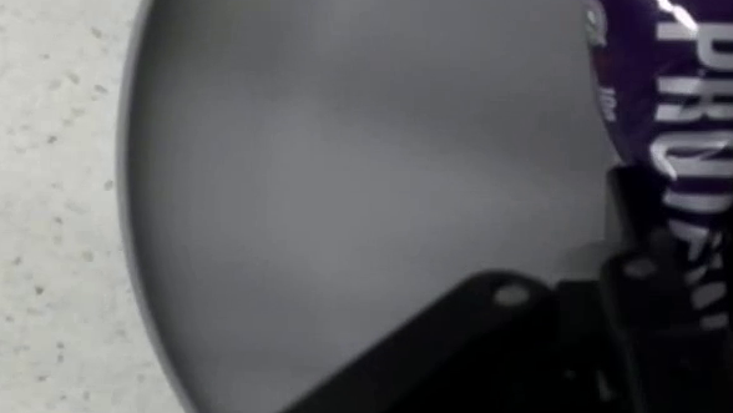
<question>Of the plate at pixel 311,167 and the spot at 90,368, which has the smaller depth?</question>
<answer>Going with the plate at pixel 311,167.</answer>
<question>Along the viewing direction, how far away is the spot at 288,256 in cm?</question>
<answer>The depth is 23.3 centimetres.</answer>
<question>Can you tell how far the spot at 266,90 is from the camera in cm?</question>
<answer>Roughly 21.7 centimetres from the viewpoint.</answer>
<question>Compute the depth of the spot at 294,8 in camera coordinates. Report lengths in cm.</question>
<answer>Its depth is about 20.8 centimetres.</answer>
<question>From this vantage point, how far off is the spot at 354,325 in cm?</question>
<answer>It's 23.9 centimetres away.</answer>
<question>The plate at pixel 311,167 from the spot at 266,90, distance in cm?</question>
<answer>~2.1 centimetres</answer>
